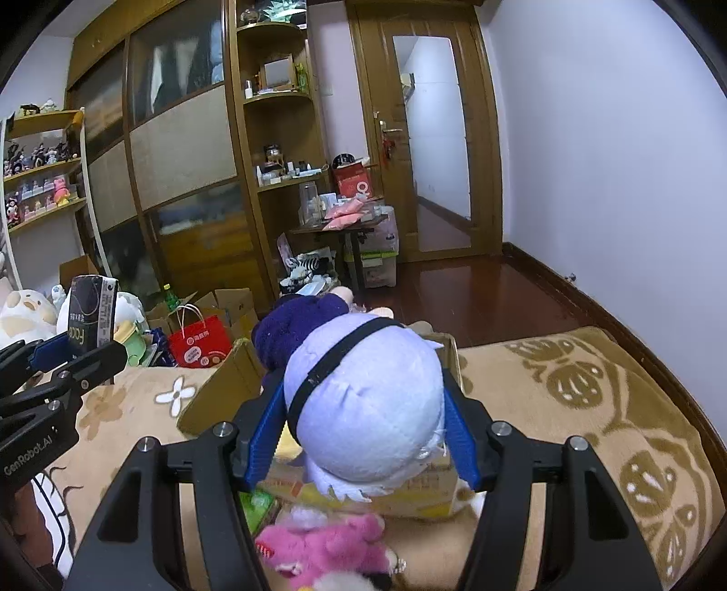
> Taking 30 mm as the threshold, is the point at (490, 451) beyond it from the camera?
Yes
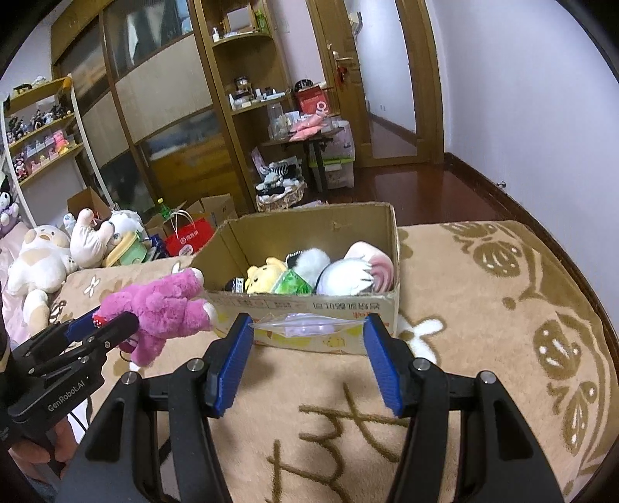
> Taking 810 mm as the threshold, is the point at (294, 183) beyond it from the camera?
Yes
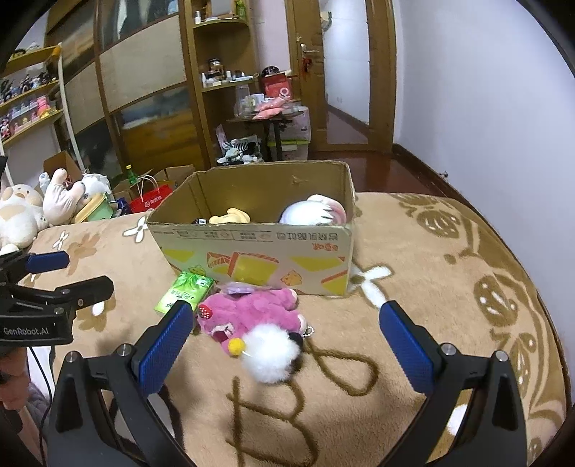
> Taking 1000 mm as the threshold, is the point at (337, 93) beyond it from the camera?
Yes
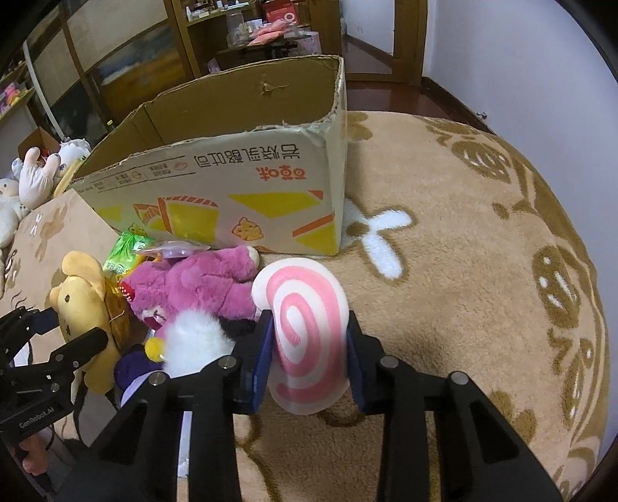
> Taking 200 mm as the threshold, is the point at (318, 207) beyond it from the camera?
No
